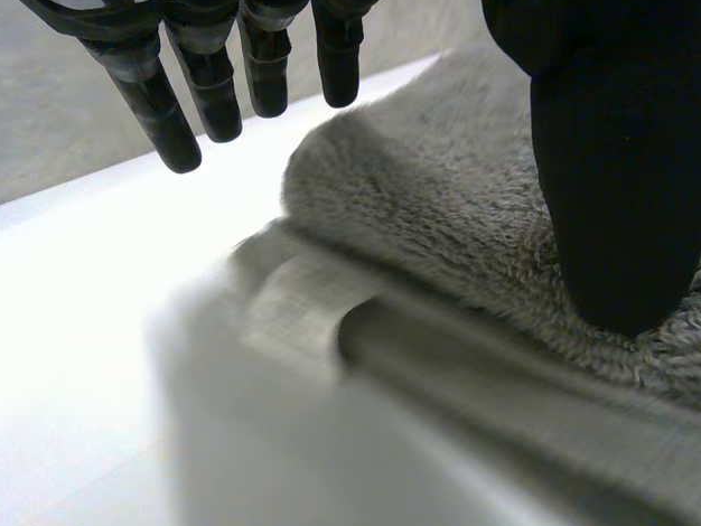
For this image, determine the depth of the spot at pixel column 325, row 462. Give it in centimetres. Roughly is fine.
About 24 cm from the camera.

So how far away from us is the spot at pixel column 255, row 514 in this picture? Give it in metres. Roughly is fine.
0.22 m.

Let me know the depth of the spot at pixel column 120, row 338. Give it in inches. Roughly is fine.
Depth: 13 in.

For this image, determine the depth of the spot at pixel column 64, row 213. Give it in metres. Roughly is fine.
That's 0.47 m.

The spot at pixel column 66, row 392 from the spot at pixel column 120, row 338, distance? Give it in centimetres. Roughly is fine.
I'd say 5 cm.

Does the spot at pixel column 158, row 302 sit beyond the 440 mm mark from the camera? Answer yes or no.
No.

